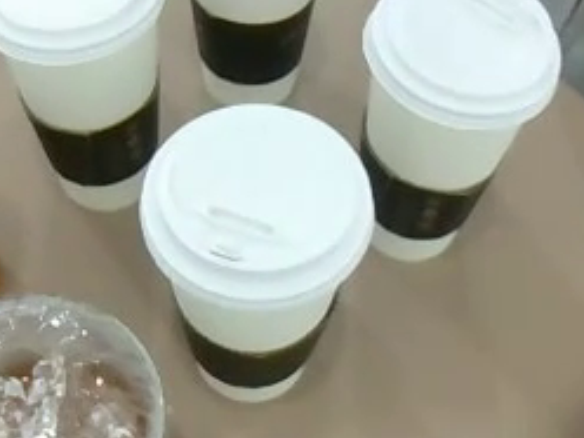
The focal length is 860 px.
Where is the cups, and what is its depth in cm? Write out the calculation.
Position in the image: (255, 229)
Edge pixels: (142, 188), (338, 292)
Span in the image = sqrt((338 - 142)^2 + (292 - 188)^2) = 222 px
Actual span: about 8.4 cm
Distance from the camera = focal length * actual span / span in the image = 860 * 8.4 / 222 = 32.5 cm
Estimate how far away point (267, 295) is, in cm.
30.5
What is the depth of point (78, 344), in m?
0.303
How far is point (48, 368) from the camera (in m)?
0.299
